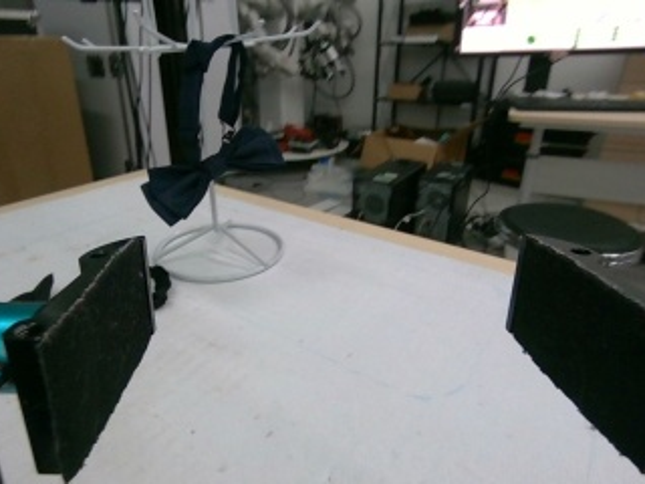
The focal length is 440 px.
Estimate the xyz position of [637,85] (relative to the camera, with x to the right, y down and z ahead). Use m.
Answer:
(1.406, -0.701, 2.082)

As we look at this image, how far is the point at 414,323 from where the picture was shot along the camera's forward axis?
1.176 ft

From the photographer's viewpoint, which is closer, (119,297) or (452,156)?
(119,297)

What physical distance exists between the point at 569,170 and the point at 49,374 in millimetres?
1957

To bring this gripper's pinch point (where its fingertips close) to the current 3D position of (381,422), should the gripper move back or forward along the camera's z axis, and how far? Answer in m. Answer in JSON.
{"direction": "forward", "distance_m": 0.152}

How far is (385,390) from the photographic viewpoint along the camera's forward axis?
28.9cm

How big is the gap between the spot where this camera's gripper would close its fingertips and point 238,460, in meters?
0.17

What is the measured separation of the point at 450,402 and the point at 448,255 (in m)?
0.26

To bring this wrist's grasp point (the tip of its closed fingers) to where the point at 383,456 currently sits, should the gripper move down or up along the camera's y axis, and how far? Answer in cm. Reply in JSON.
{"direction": "down", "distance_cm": 11.1}

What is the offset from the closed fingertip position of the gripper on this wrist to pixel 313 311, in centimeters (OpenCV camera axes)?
(-0.7, 5.2, 25.7)

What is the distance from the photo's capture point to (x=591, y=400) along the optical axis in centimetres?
8.0

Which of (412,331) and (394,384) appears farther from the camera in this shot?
(412,331)

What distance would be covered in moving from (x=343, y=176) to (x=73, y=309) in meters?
2.74

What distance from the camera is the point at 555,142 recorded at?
2.42 m

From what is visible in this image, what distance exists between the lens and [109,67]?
2004mm

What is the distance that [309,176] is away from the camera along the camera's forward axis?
279.8 centimetres

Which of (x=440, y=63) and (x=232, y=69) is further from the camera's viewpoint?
(x=440, y=63)

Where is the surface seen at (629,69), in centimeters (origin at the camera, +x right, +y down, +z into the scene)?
(137.0, -77.4, 208.0)

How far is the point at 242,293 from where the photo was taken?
1.291ft

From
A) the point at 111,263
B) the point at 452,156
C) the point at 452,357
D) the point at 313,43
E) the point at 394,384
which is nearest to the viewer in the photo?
the point at 111,263

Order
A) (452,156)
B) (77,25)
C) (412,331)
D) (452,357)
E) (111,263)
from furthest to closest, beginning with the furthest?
(452,156)
(77,25)
(412,331)
(452,357)
(111,263)

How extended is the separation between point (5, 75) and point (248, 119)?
1.65 metres

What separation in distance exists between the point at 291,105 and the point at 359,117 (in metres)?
0.58

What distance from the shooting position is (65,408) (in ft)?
0.20

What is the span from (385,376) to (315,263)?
0.558 feet

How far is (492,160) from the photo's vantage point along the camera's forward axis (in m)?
2.84

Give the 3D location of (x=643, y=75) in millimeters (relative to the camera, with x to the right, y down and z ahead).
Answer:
(1416, -737, 2061)
